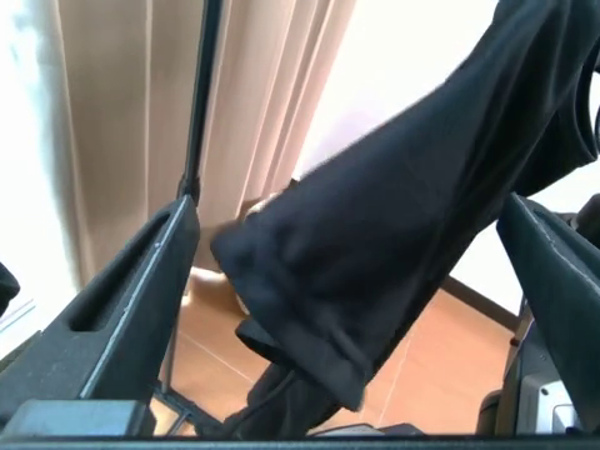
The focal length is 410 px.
Q1. does the point at (341, 104) sit further than 3 metres away from the lens
A1. no

Q2. dist the point at (375, 59) to the point at (341, 104) in metres? Roughly is fine. Leave out the unit.
A2. 0.2

Q3. the depth at the point at (413, 386) in metres? Roughly is fine. Leave out the unit.
A3. 1.4

